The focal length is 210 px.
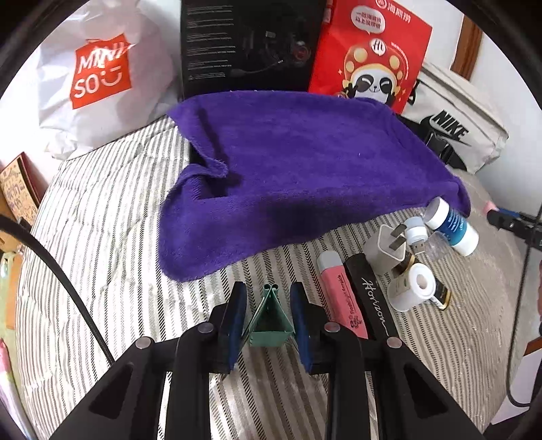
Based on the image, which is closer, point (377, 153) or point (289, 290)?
point (289, 290)

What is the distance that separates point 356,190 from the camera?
14.5 cm

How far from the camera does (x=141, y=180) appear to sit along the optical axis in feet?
0.592

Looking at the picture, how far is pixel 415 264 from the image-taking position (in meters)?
0.123

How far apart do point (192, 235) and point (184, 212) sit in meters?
0.016

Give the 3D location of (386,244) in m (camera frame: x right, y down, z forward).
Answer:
(0.086, 0.007, 0.134)

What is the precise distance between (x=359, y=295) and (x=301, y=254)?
0.053m

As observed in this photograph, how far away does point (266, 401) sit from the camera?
9.5 cm

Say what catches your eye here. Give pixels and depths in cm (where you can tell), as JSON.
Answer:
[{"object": "white charger plug", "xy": [386, 247], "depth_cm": 13.2}, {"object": "purple towel", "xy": [298, 169], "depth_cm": 19.9}, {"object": "white Miniso bag", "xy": [98, 74]}, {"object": "green binder clip", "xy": [271, 322]}, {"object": "black Horizon case", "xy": [373, 298], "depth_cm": 12.7}, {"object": "black box", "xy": [247, 44]}]

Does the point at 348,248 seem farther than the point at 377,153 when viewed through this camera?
No

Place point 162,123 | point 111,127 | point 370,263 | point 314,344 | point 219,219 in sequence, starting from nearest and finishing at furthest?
1. point 314,344
2. point 219,219
3. point 370,263
4. point 111,127
5. point 162,123

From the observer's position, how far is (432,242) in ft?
0.567

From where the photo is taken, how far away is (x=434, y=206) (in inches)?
6.88

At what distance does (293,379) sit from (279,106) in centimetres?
30.9

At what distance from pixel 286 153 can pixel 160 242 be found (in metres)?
0.156

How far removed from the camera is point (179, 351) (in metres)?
0.060

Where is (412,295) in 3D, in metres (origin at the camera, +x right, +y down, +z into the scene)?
(0.100, 0.042, 0.114)

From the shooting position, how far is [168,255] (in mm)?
127
